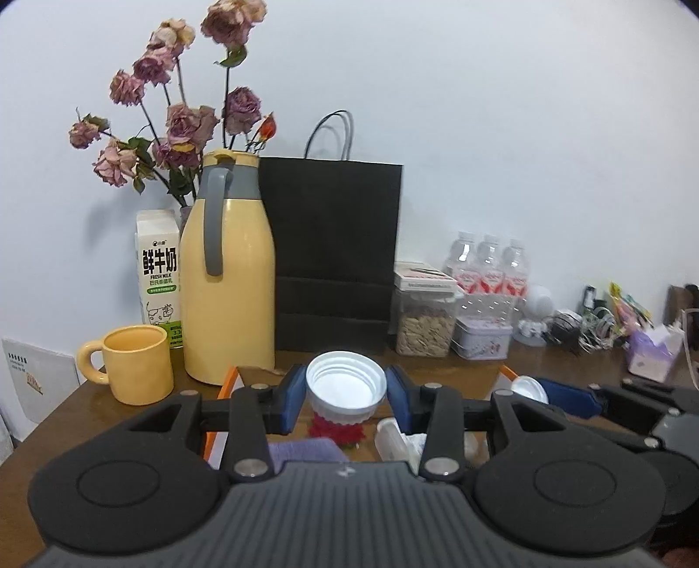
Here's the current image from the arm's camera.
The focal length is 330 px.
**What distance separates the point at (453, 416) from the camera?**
Close to 82 millimeters.

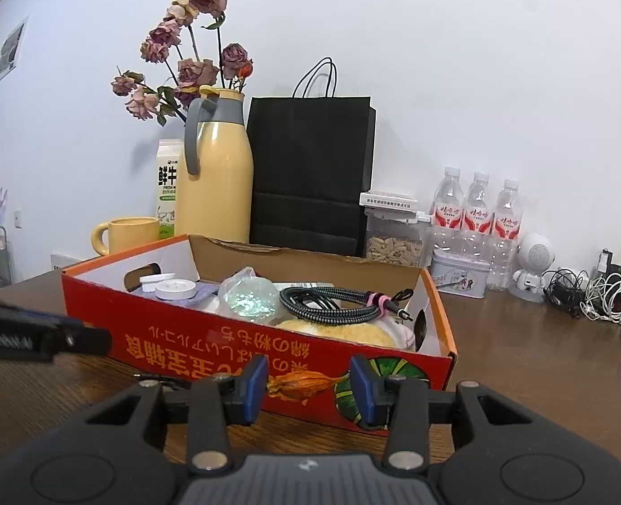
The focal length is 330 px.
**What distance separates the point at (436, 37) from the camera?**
Close to 584 millimeters.

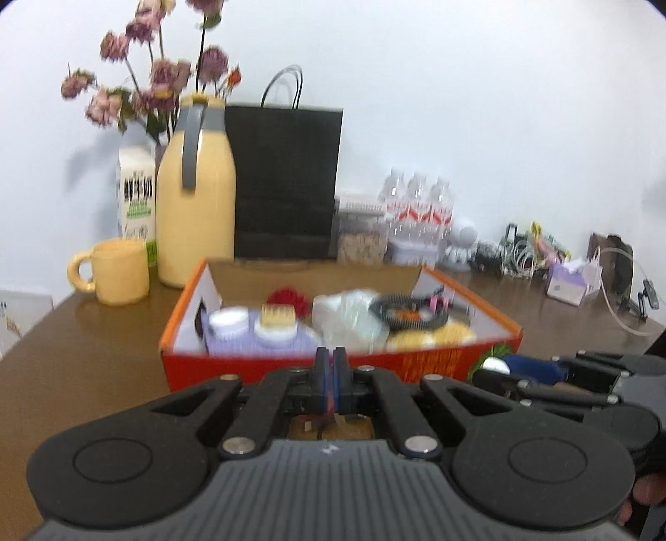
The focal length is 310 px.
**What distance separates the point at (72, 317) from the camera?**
Close to 321 millimeters.

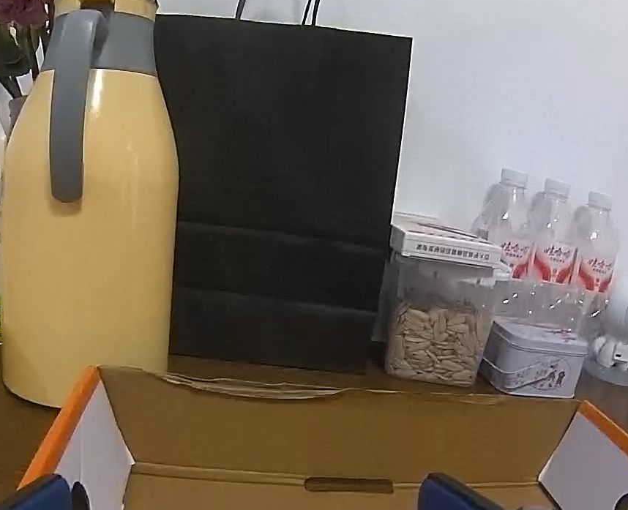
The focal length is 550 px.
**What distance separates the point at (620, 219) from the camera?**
Close to 654 millimeters.

